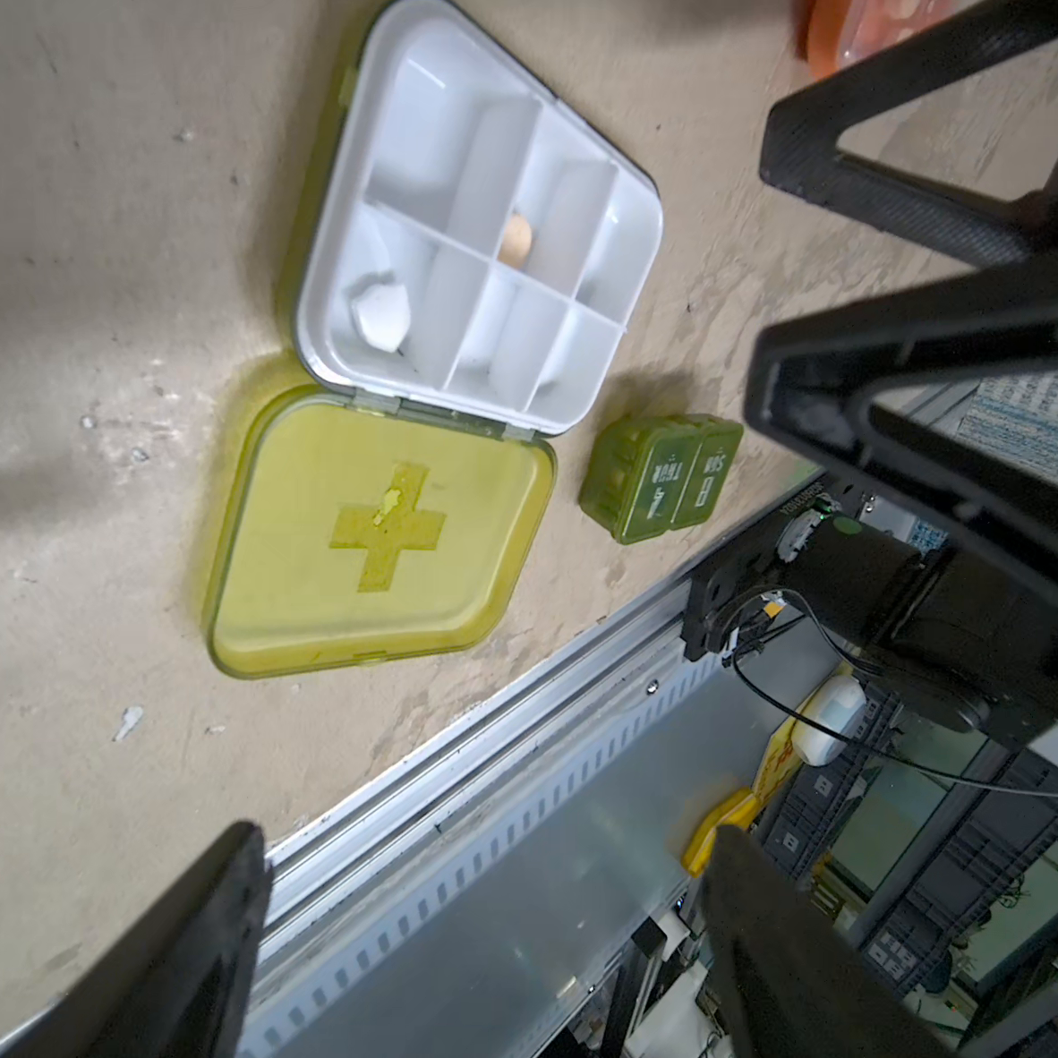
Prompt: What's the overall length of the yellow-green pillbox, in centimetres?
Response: 14.0

